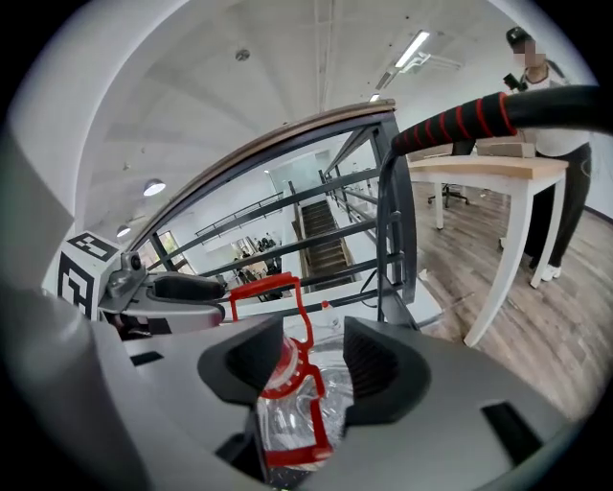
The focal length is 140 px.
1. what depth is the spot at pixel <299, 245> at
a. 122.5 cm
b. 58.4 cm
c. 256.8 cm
b. 58.4 cm
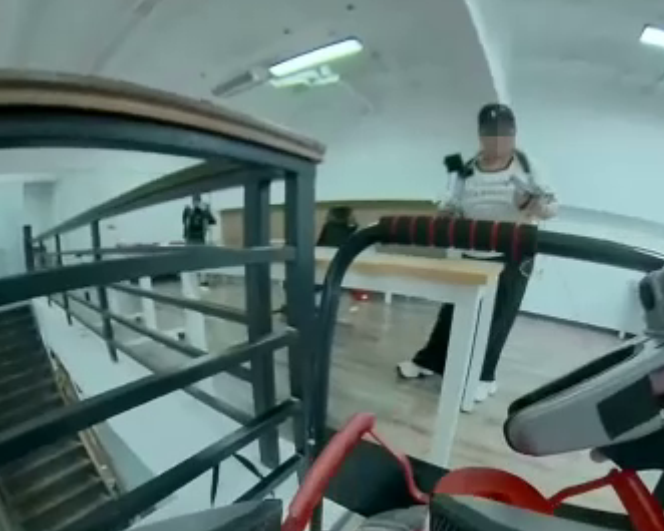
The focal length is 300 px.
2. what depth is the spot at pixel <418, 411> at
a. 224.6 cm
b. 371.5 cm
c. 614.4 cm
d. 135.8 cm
d. 135.8 cm
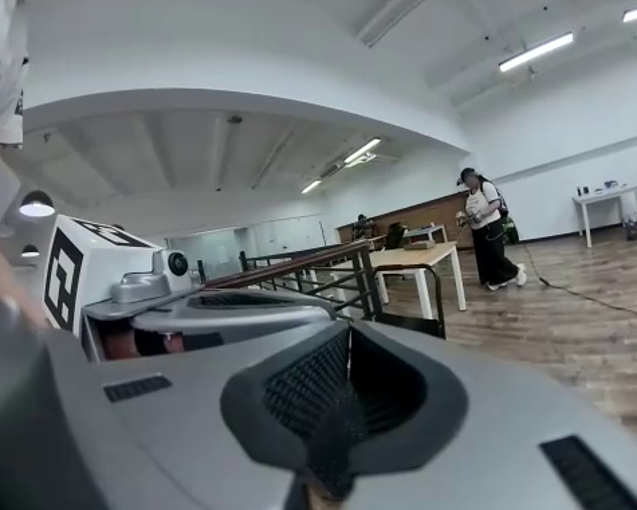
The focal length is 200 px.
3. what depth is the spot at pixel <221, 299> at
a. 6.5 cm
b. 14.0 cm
b. 14.0 cm
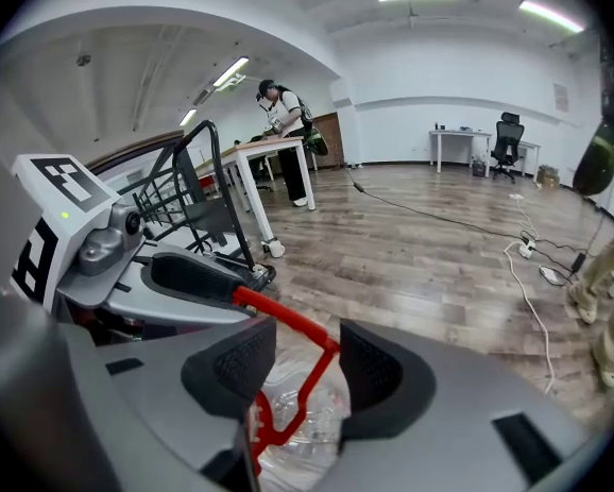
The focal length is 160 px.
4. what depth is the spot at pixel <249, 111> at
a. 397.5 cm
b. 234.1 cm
a. 397.5 cm
